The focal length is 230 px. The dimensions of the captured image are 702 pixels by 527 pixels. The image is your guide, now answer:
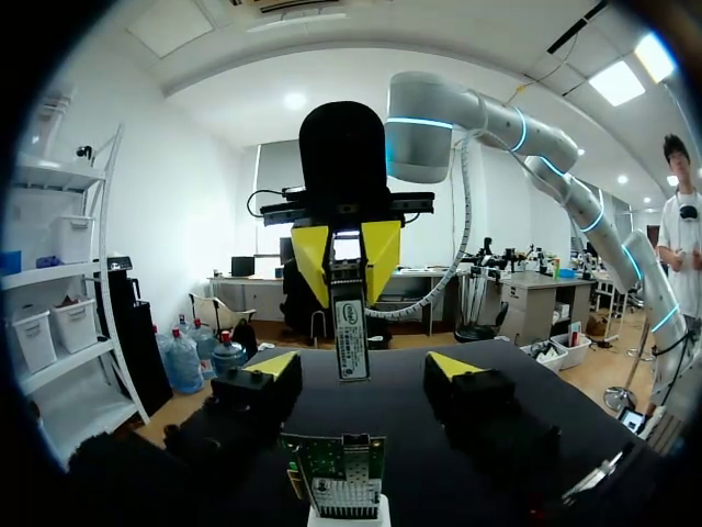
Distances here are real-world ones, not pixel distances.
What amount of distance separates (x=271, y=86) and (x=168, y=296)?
2.19 meters

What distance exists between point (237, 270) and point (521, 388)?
9.038 ft

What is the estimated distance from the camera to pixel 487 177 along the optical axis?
2647 millimetres

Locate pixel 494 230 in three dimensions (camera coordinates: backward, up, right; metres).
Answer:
(-2.713, 0.516, 1.777)

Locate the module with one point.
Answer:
(351,335)

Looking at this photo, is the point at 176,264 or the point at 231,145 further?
the point at 231,145

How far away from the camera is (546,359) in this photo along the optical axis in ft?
4.04

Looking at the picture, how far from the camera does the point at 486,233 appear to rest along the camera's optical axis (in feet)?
8.84

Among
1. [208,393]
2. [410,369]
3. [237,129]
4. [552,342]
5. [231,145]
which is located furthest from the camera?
[231,145]

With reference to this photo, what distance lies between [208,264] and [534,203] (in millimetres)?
4421

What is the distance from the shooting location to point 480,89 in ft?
4.72

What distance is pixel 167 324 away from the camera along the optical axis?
5.067ft

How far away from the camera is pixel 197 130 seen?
1.76m

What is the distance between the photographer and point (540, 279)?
1.71 meters

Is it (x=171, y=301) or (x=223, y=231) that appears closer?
(x=171, y=301)

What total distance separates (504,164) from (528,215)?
82.4cm

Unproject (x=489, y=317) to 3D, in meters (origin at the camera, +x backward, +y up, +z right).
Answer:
(-2.085, -0.509, 1.318)

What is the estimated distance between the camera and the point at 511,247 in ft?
8.83
